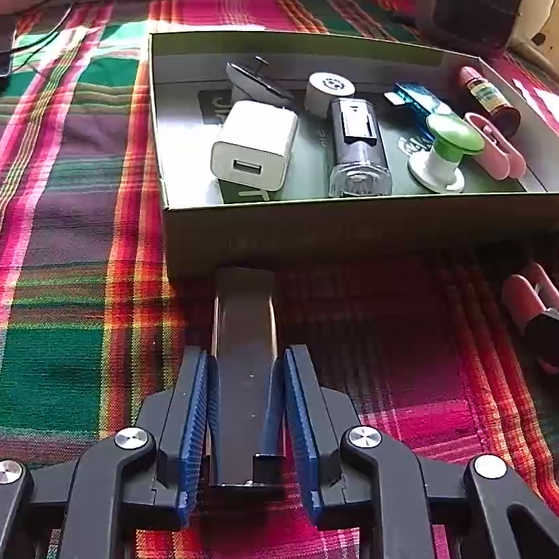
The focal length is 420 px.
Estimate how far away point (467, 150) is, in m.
0.176
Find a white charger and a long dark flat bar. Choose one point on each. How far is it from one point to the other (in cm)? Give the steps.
White charger: pixel (256, 148), depth ≈ 17.0 cm
Long dark flat bar: pixel (243, 326), depth ≈ 12.7 cm
Offset across the image ≈ 6.7 cm
Depth offset = 17.0 - 12.7 = 4.3 cm
Total distance = sqrt(offset across the image^2 + depth offset^2) = sqrt(6.7^2 + 4.3^2) = 8.0 cm
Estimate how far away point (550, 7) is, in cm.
42.0
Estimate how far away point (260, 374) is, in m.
0.115
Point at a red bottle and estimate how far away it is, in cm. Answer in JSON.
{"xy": [489, 97], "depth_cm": 22.7}
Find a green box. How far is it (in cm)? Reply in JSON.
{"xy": [378, 225], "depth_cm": 14.8}
